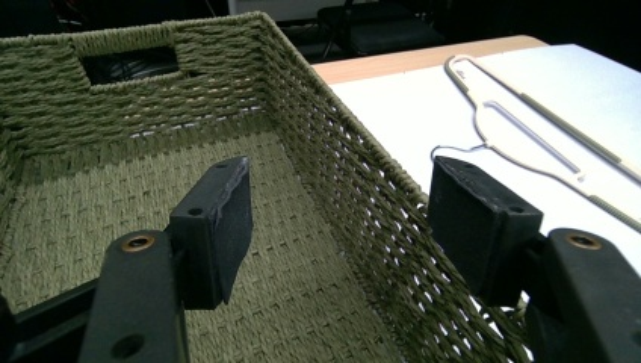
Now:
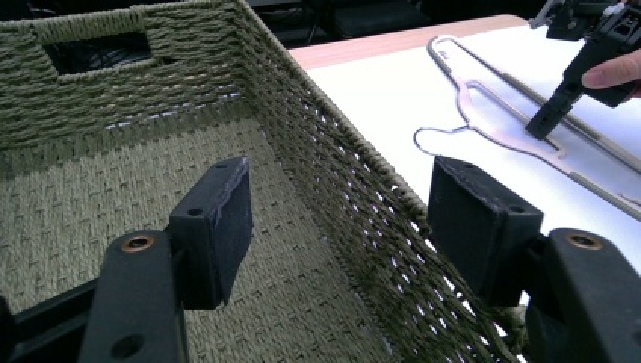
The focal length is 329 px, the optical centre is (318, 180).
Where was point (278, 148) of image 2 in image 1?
[298, 162]
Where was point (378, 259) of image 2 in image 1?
[400, 276]
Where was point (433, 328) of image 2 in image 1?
[456, 349]
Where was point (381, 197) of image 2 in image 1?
[406, 214]
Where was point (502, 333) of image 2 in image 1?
[531, 356]
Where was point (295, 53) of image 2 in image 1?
[318, 70]
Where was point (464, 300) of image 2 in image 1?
[492, 321]
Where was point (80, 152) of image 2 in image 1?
[106, 159]
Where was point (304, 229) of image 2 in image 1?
[322, 243]
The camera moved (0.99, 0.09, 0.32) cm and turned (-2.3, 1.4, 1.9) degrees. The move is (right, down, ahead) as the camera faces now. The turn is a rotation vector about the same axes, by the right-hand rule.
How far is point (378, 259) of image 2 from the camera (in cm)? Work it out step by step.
Match in image 1: (400, 276)
Lens distortion: small
Without the rotation = (400, 276) rotated by (2.3, -1.4, -1.9) degrees = (394, 259)
Parallax in x = 394 − 378 = 16 px
Pixels from centre = 394 − 318 = 76 px
Depth = (focal length × move right − pixels from centre × move ahead) / parallax = (329 × 0.99 − 76 × 0.32) / 16 = (325.71 − 24.32) / 16 = 301.39 / 16 = 18.8 cm
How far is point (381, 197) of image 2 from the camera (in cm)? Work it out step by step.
Match in image 1: (406, 214)
Lens distortion: small
Without the rotation = (406, 214) rotated by (2.3, -1.4, -1.9) degrees = (398, 198)
Parallax in x = 398 − 381 = 17 px
Pixels from centre = 398 − 318 = 80 px
Depth = (focal length × move right − pixels from centre × move ahead) / parallax = (329 × 0.99 − 80 × 0.32) / 17 = (325.71 − 25.6) / 17 = 300.11 / 17 = 17.7 cm
